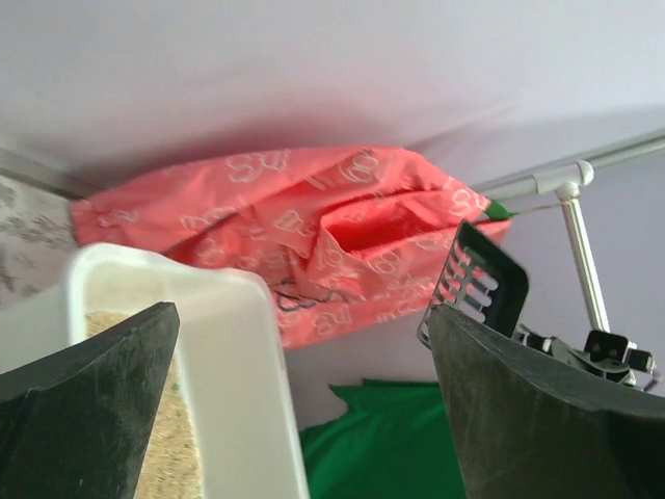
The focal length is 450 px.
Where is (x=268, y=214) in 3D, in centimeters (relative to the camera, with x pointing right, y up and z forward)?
(-7.3, 3.9, 50.5)

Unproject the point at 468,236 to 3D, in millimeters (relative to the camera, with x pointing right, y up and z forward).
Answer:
(103, 10, 349)

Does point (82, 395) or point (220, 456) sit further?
point (220, 456)

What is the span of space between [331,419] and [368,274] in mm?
396

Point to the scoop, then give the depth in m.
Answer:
(483, 279), 0.347 m

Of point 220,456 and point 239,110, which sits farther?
point 220,456

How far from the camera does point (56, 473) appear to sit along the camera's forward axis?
3.00 inches

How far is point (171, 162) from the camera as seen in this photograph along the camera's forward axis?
0.55 m

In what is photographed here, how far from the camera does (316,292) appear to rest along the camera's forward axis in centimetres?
65.5

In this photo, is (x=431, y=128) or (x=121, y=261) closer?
(x=121, y=261)

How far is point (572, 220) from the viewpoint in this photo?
56.1cm

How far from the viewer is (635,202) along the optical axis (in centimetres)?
74.8

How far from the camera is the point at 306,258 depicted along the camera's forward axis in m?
0.58

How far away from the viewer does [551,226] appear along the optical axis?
0.79m

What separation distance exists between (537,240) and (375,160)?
0.46 m

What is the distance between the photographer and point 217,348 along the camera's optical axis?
58.1 centimetres

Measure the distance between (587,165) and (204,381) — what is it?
1.795 ft

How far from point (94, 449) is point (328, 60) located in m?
0.41
